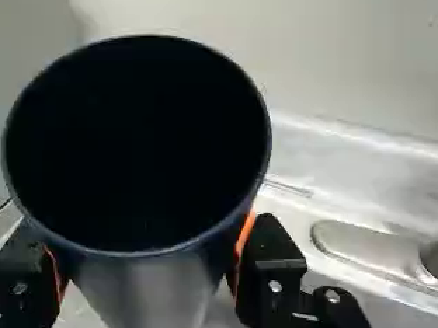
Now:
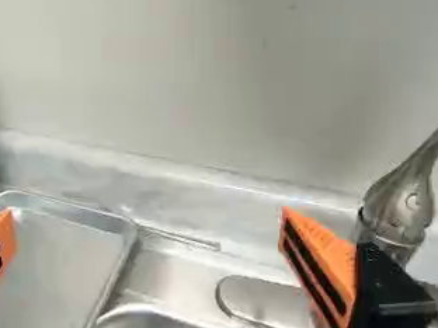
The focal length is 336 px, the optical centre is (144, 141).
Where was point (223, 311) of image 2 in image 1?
[319, 250]
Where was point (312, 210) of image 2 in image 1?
[423, 161]
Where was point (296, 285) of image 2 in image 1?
[395, 234]
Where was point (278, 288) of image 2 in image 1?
[376, 235]
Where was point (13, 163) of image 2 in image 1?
hidden
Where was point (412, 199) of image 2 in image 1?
out of view
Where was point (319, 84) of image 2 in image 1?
out of view
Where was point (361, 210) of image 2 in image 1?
out of view
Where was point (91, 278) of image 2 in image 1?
hidden
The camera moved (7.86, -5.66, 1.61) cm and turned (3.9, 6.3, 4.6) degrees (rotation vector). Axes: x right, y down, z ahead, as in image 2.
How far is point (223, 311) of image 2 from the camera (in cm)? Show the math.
Same point in image 1: (319, 250)
Lens distortion: small
Corrected for the turn = (319, 250) rotated by (-3.9, -6.3, -4.6) degrees = (286, 257)
Disparity in x = 286 - 223 = 63 px
Pixels from centre = 286 - 144 = 142 px
Depth = (focal length * move right - pixels from centre * move ahead) / disparity = (336 * 7.86 - 142 * 1.61) / 63 = (2640.96 - 228.62) / 63 = 2412.34 / 63 = 38.3 cm
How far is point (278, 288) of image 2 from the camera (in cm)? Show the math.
Same point in image 1: (376, 235)
Lens distortion: small
Corrected for the turn = (376, 235) rotated by (-3.9, -6.3, -4.6) degrees = (336, 236)
Disparity in x = 336 - 278 = 58 px
Pixels from centre = 336 - 144 = 192 px
Depth = (focal length * move right - pixels from centre * move ahead) / disparity = (336 * 7.86 - 192 * 1.61) / 58 = (2640.96 - 309.12) / 58 = 2331.84 / 58 = 40.2 cm
